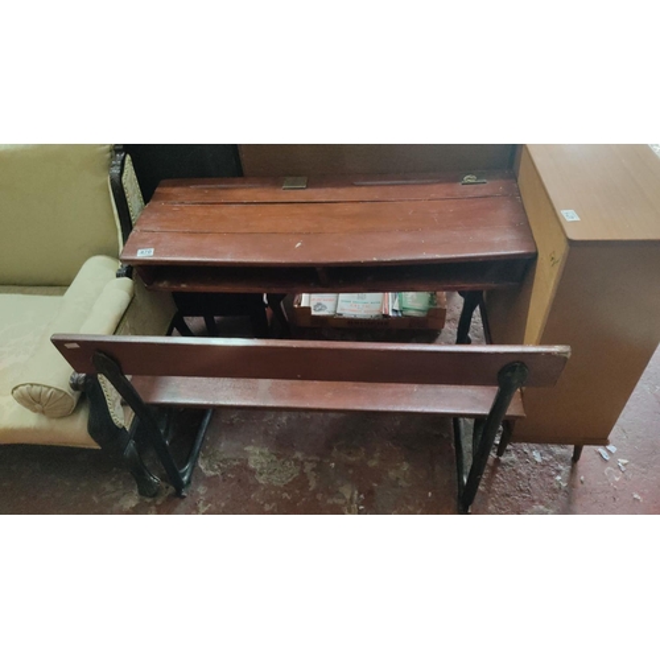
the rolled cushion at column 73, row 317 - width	0.5ft.
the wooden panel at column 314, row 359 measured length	3.2ft.
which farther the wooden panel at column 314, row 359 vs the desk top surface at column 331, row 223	The desk top surface.
